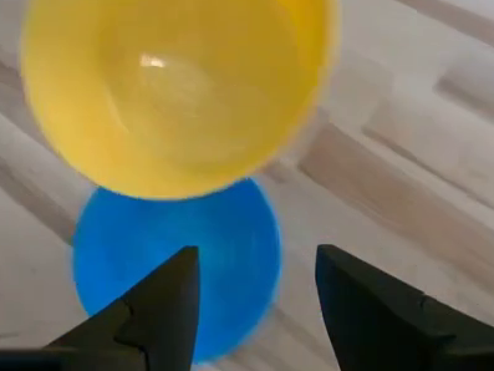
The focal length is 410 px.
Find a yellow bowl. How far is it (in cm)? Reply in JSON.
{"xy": [174, 52], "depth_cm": 18.6}
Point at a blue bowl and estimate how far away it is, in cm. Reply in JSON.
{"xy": [133, 232], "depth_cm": 27.5}
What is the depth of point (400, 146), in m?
0.257
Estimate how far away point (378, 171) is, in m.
0.256
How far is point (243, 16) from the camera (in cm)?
17.6
